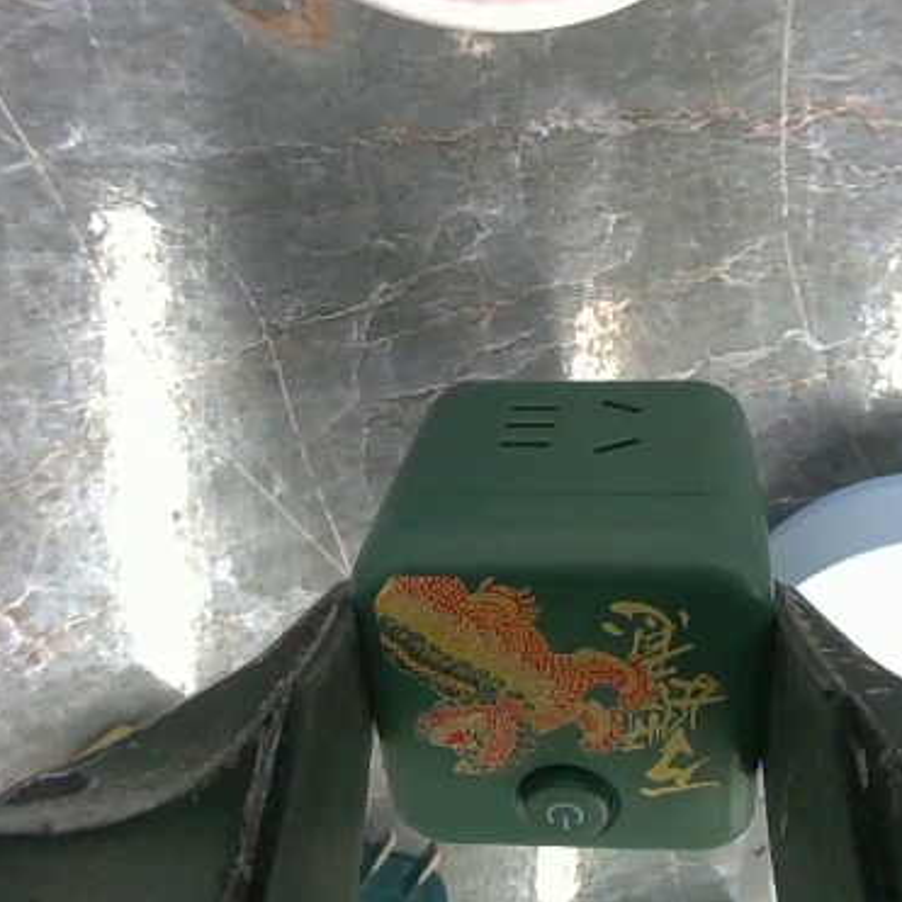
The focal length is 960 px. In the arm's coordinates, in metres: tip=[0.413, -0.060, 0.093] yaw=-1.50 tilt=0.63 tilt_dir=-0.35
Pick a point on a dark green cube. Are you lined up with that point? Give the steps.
Dark green cube: at (565, 587)
Where the gripper would land, going straight down: (576, 599)
Offset right in the picture ~ -0.008 m
Offset up in the picture ~ 0.014 m
Picture right, in the arm's axes = (cos(yaw), sin(yaw)) = (cos(-1.50), sin(-1.50)) = (0.071, -0.997)
Picture up, in the arm's axes = (-sin(yaw), cos(yaw)) = (0.997, 0.071)
Move = offset right * picture right + offset up * picture up = -0.008 * (0.071, -0.997) + 0.014 * (0.997, 0.071) = (0.013, 0.009) m
Target = tip + move = (0.413, -0.060) + (0.013, 0.009) = (0.426, -0.051) m
Length of the move = sqrt(0.013**2 + 0.009**2) = 0.016 m
Lined up (within 0.02 m)? 0.016 < 0.02, so yes
